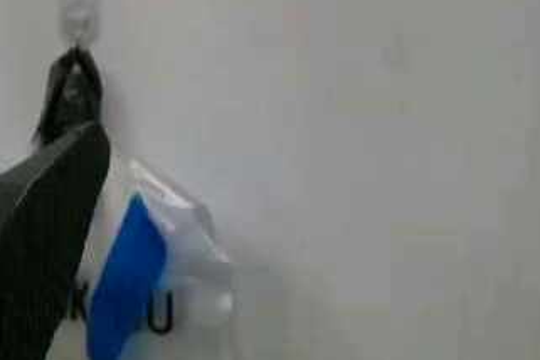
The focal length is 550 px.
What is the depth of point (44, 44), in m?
0.534
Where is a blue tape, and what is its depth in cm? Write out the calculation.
Pixel: (138, 253)
Edge pixels: (100, 282), (148, 302)
Size in the image = sqrt((148 - 100)^2 + (302 - 282)^2) = 52 px
Actual size ≈ 4.6 cm
Depth = focal length * actual size / size in the image = 550 * 4.6 / 52 = 48.7 cm
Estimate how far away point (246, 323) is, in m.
0.543
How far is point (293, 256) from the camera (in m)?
0.545
